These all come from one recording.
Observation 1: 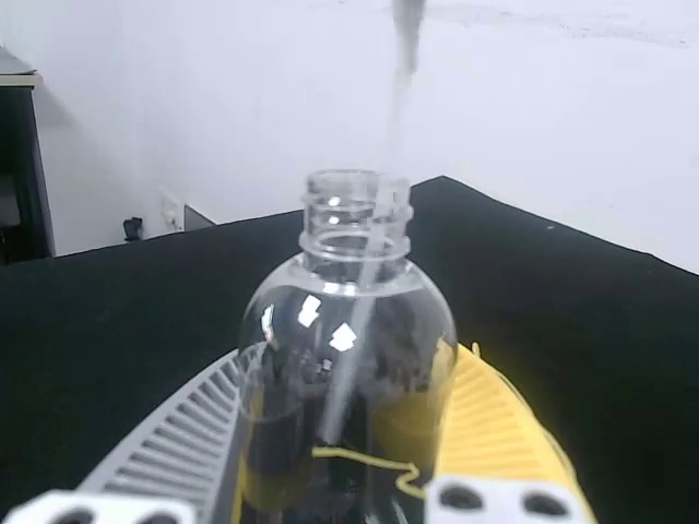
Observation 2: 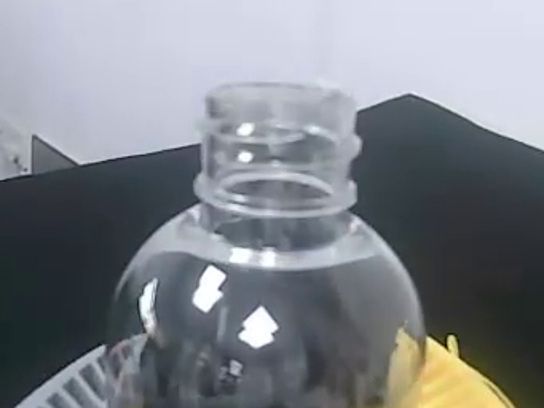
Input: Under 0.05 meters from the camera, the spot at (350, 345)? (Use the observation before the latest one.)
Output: Nope
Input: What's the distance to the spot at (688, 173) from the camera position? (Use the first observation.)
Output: About 0.575 meters
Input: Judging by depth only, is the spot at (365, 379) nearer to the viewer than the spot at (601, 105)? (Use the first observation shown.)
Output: Yep
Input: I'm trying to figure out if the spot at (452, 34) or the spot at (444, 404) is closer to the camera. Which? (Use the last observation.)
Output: The spot at (444, 404)
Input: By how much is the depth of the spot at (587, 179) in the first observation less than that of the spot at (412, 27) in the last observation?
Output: 0.159 meters
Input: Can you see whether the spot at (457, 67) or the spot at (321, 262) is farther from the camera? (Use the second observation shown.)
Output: The spot at (457, 67)
